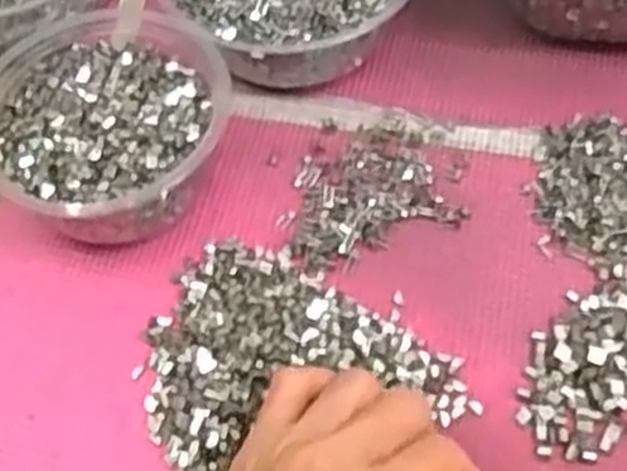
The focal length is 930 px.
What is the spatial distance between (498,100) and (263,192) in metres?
0.134

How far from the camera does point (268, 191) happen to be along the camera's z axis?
45.6cm

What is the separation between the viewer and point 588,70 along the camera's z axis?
0.479m

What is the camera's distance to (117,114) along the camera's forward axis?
41.6 cm

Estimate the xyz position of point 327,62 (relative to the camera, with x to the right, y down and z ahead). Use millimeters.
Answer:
(7, -87, 464)

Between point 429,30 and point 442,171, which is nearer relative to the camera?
point 442,171

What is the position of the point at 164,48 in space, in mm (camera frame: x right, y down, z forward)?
(-72, -91, 446)

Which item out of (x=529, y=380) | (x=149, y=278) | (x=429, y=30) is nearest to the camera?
(x=529, y=380)

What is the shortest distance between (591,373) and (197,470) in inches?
6.54

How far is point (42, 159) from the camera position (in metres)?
0.407

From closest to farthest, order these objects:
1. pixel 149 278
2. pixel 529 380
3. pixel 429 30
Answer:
1. pixel 529 380
2. pixel 149 278
3. pixel 429 30

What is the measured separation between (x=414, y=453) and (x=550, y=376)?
3.52 inches

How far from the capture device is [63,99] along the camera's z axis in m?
0.423

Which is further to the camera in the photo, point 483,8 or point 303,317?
point 483,8

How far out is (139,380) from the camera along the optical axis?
1.327ft

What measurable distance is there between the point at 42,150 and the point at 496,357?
0.218 meters

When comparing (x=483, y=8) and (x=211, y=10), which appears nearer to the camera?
(x=211, y=10)

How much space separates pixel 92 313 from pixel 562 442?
20.9cm

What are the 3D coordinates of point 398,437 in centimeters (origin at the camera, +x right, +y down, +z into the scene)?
(3.0, 7.1, 33.4)

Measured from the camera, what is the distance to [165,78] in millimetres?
432

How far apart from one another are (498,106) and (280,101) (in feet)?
0.375

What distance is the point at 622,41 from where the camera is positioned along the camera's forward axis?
467 mm

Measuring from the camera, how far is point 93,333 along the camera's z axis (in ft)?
1.363
